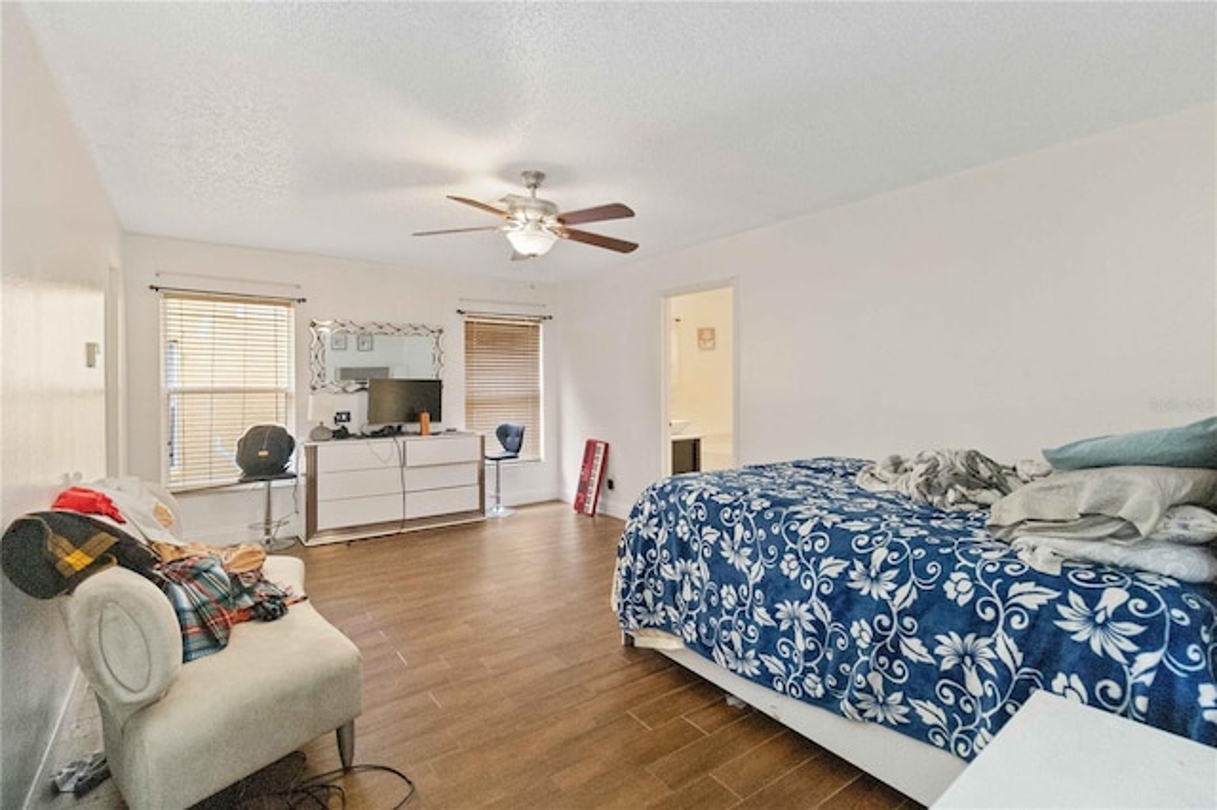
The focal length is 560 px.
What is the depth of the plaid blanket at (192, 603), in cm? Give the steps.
Edge pixels: (187, 558), (216, 653)
Actual span ~ 32.4 cm
Span in the image = sqrt((216 - 187)**2 + (653 - 558)**2) = 99 px
Distance = focal length * actual span / span in the image = 560 * 32.4 / 99 = 183.3 cm
